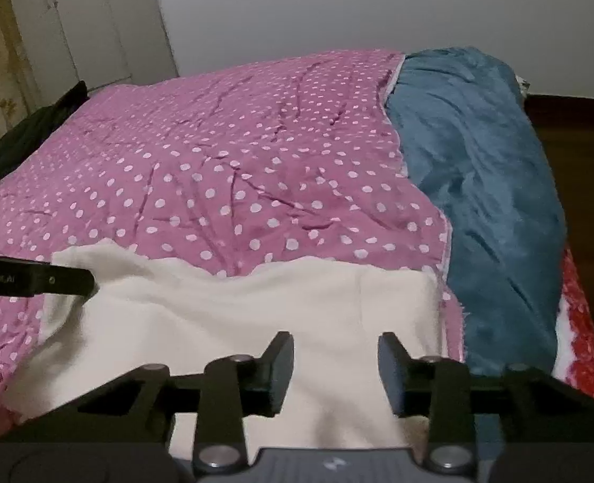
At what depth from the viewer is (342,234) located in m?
0.30

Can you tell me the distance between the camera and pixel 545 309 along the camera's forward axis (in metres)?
0.32

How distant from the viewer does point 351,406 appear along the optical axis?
0.19 metres

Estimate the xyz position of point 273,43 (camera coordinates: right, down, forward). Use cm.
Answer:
(-14.3, -104.0, 189.9)

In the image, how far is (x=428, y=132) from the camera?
23.56 inches

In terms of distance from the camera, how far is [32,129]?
1.07m

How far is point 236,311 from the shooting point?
24.8cm

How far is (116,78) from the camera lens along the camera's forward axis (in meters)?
1.78

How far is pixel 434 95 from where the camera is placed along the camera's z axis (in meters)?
0.70

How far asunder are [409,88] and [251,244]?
584 millimetres

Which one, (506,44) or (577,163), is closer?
(577,163)

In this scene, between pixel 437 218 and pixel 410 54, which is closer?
pixel 437 218

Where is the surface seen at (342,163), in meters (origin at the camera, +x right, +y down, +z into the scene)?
(0.048, -0.082, 0.409)

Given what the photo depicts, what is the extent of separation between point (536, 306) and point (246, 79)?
2.756 ft

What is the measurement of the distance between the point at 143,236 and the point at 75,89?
3.749 feet

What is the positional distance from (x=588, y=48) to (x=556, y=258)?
1912mm

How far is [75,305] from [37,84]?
2.36 meters

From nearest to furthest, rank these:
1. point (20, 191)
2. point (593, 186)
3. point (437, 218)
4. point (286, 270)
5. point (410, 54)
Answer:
point (286, 270)
point (437, 218)
point (20, 191)
point (410, 54)
point (593, 186)

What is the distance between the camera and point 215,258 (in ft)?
1.08

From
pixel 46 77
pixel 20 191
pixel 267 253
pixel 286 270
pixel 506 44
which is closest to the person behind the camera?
pixel 286 270

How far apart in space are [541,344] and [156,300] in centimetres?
31.6

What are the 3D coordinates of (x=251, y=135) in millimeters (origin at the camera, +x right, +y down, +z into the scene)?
(-76, -170, 621)

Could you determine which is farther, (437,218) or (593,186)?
(593,186)
